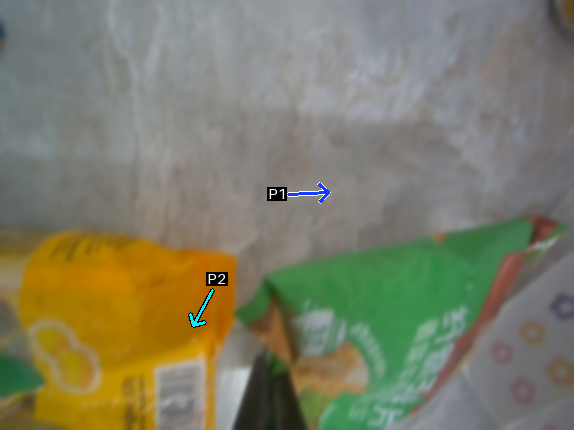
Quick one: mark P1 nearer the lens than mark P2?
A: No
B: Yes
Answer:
A
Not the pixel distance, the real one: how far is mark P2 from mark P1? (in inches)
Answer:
4 inches
